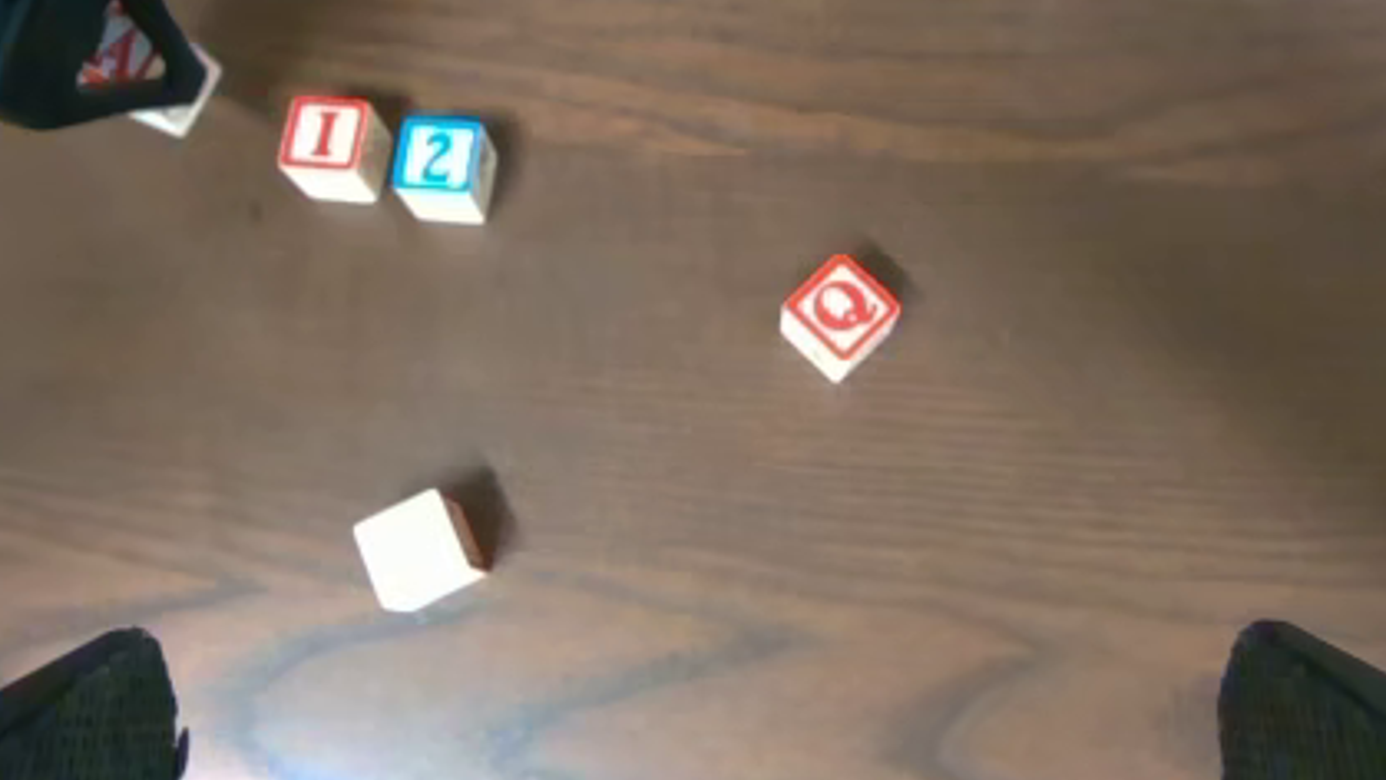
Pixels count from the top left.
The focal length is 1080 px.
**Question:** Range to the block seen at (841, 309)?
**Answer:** Around 0.373 meters.

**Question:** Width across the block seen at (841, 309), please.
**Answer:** Something like 0.036 meters.

